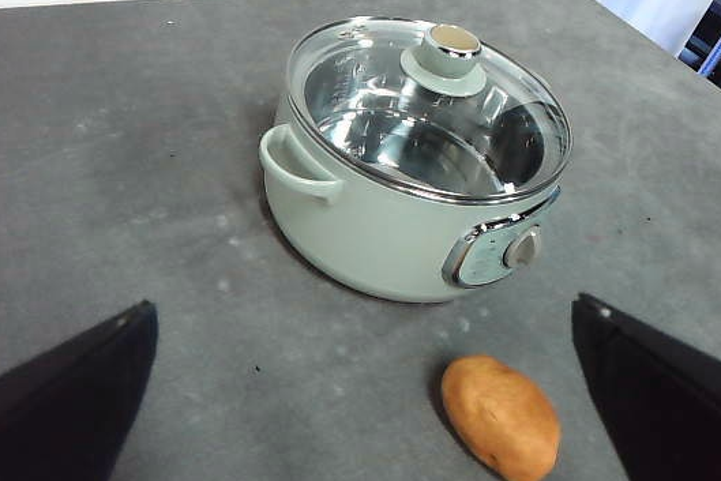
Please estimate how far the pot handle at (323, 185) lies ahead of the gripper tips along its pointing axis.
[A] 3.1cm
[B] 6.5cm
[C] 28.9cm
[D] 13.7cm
[C] 28.9cm

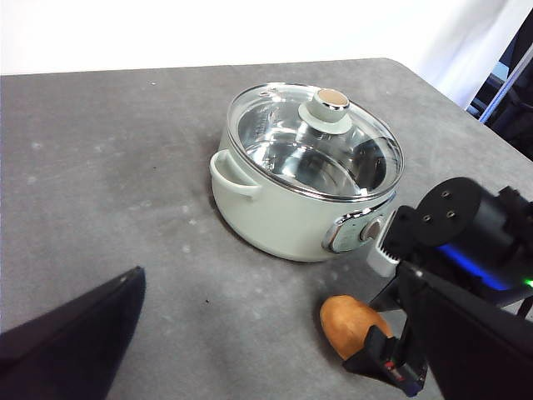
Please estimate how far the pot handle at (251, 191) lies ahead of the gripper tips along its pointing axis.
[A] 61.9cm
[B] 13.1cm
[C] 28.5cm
[C] 28.5cm

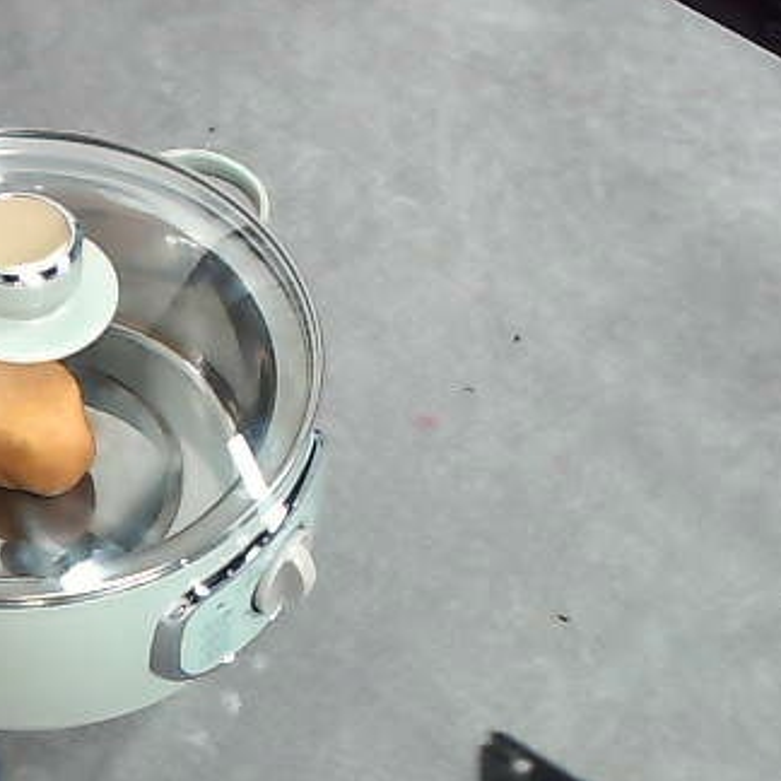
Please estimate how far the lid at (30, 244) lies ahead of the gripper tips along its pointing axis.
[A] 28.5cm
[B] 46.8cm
[A] 28.5cm

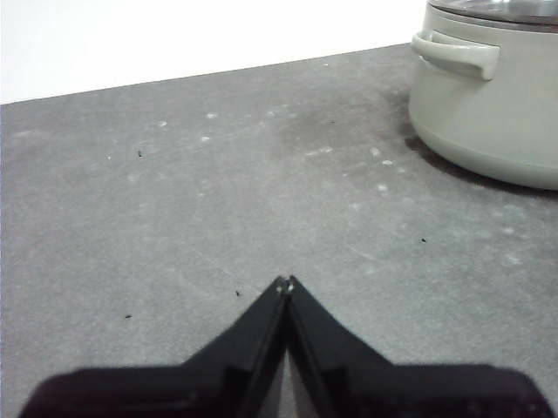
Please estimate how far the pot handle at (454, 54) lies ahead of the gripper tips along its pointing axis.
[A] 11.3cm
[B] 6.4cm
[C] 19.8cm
[C] 19.8cm

